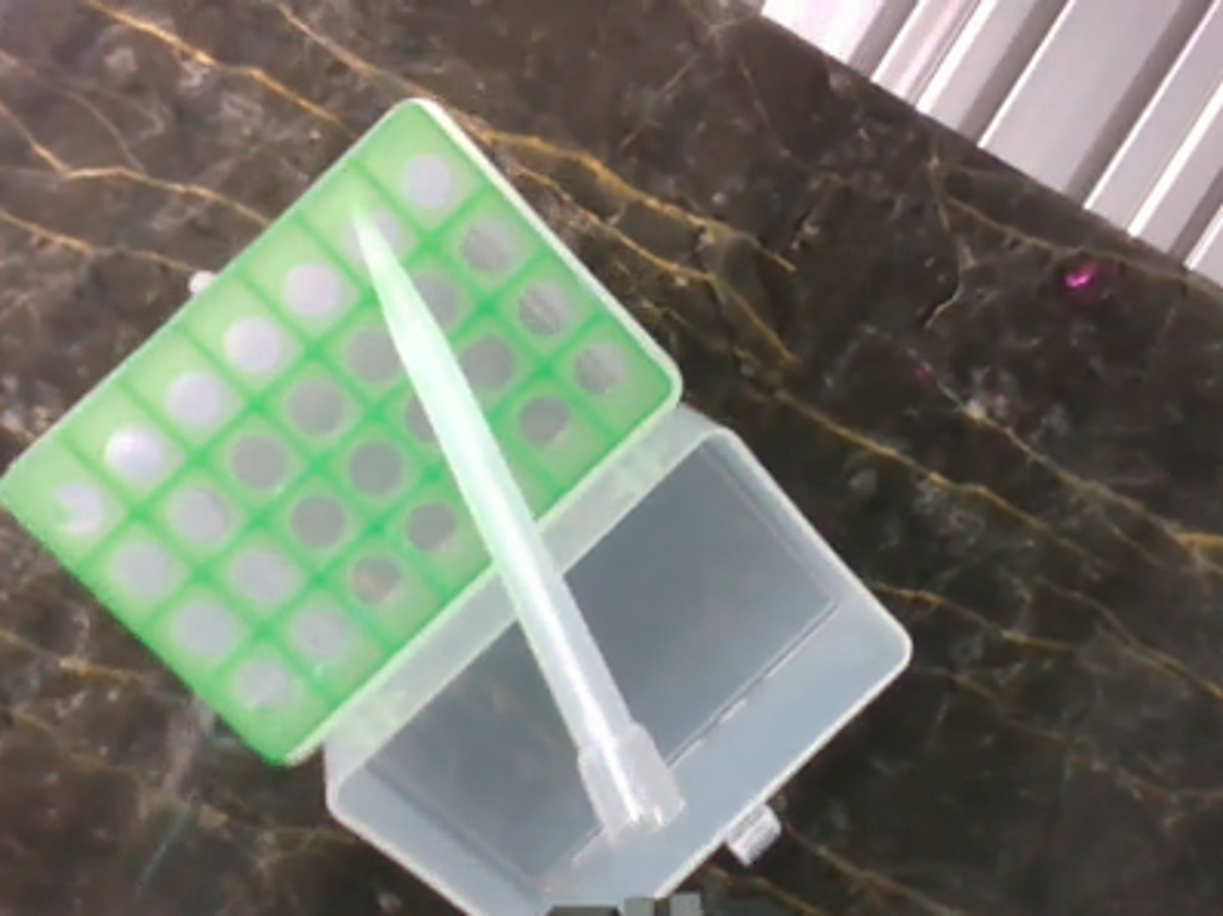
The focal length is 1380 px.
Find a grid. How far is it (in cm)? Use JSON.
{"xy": [238, 493], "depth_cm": 30.0}
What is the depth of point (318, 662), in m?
0.304
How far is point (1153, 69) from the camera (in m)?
0.442
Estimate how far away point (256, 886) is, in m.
0.439
